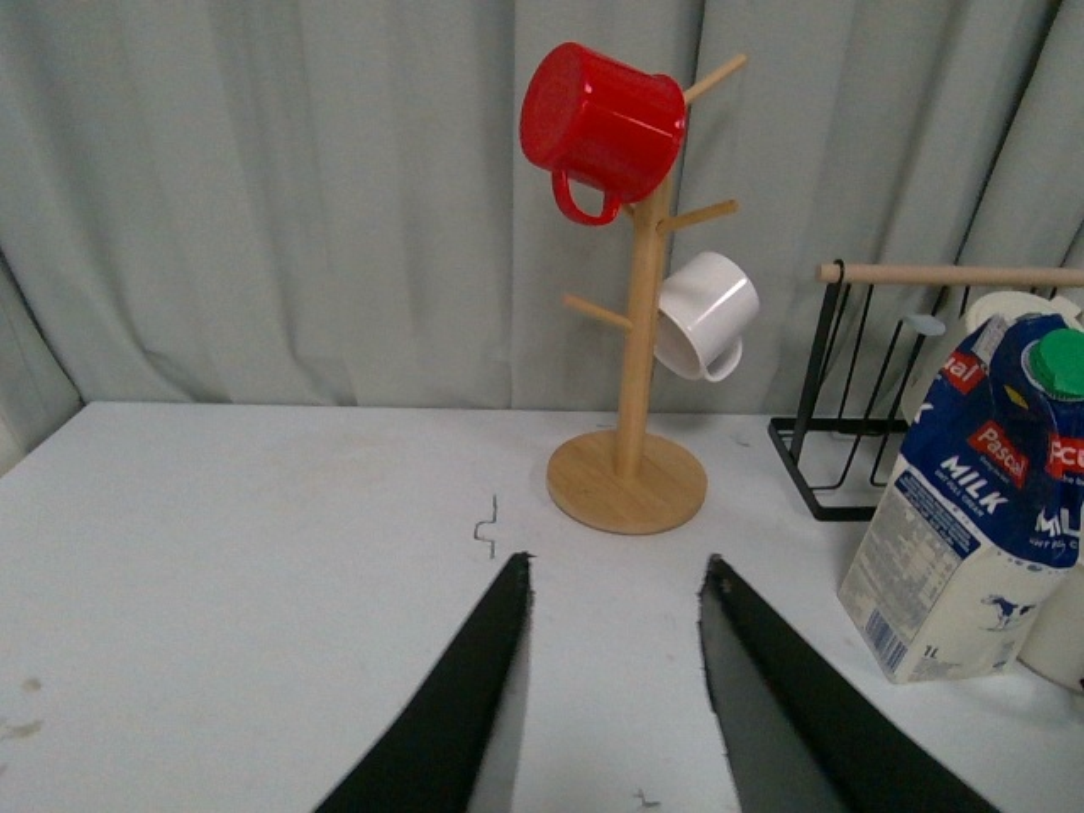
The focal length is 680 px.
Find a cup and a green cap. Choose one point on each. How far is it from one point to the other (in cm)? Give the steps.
Cup: at (708, 304), depth ≈ 46.9 cm
Green cap: at (1056, 359), depth ≈ 29.5 cm
Difference in the image plane ≈ 12.3 cm
Depth difference = 46.9 - 29.5 = 17.4 cm
Straight-line distance = √(difference in the image plane² + depth difference²) = √(12.3² + 17.4²) = 21.3 cm
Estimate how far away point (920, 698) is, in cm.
38.1
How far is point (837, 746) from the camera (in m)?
0.07
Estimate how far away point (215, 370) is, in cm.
61.5
